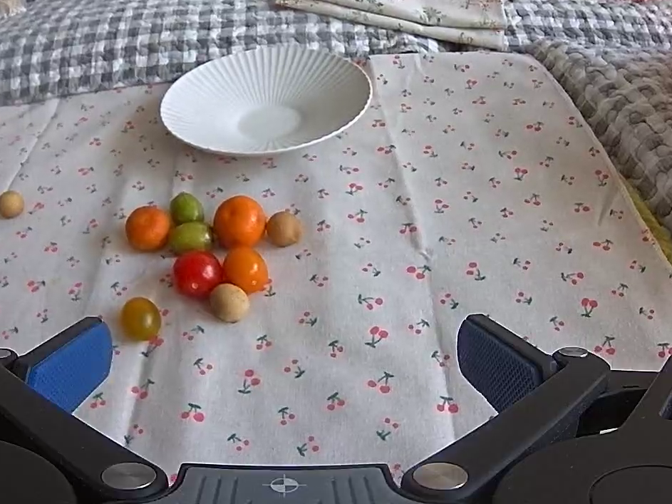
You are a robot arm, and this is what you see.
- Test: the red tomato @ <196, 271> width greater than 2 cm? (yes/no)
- Yes
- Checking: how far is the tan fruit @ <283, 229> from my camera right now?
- Approximately 41.2 cm
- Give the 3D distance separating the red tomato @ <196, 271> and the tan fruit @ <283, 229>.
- Approximately 7.7 cm
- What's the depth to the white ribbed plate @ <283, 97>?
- Approximately 58.9 cm
